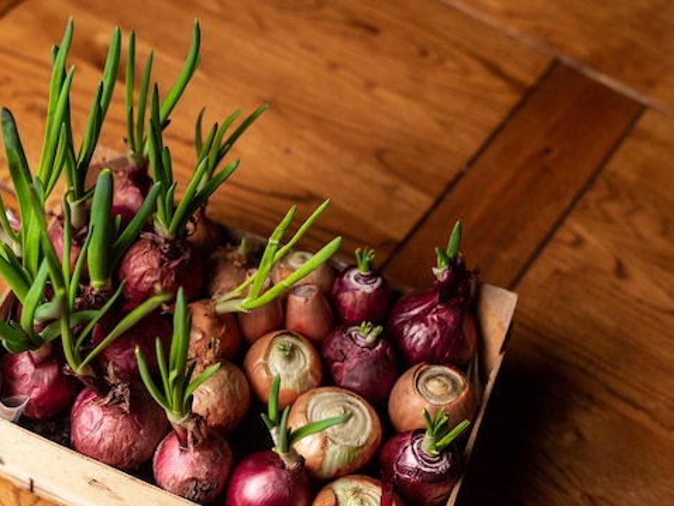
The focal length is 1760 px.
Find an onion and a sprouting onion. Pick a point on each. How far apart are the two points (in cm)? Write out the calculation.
Onion: pixel (275, 475), depth ≈ 113.3 cm
Sprouting onion: pixel (189, 433), depth ≈ 112.8 cm
Offset across the image ≈ 6.2 cm
Depth offset = 113.3 - 112.8 = 0.5 cm
Total distance = sqrt(offset across the image^2 + depth offset^2) = sqrt(6.2^2 + 0.5^2) = 6.2 cm
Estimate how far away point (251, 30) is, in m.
1.586
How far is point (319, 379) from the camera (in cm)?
119.9
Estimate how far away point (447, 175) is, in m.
1.482
